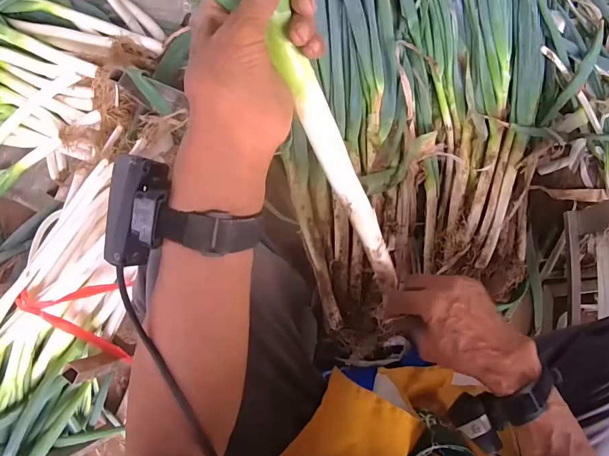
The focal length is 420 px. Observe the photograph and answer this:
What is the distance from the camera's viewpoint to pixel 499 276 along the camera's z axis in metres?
0.708

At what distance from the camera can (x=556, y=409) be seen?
0.987 feet

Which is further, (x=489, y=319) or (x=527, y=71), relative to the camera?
(x=527, y=71)

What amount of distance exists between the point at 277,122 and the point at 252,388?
7.82 inches

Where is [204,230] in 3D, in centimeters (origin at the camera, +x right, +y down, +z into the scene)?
(-5.7, 0.2, 23.6)

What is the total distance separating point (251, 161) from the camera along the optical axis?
239mm

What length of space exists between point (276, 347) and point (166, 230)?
0.475 ft

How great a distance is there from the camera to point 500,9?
705 millimetres

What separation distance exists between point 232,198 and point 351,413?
0.262 meters

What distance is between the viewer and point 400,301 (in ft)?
1.337

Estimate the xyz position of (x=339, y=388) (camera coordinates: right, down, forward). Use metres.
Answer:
(0.036, 0.150, 0.372)

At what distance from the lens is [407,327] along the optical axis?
0.405 meters

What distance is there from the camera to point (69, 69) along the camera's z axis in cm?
67.7

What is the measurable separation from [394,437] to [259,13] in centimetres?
40.3

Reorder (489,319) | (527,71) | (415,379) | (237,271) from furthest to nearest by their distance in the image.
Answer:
(527,71), (415,379), (489,319), (237,271)

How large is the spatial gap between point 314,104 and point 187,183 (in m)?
0.107

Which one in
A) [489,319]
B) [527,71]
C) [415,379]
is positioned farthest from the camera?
[527,71]

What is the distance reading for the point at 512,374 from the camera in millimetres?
319

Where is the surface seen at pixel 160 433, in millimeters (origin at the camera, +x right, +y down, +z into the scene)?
(-92, 143, 248)

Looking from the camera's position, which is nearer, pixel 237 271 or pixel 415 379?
pixel 237 271

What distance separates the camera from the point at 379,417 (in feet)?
1.289

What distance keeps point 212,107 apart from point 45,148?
2.487 feet

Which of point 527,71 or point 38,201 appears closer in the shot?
point 527,71
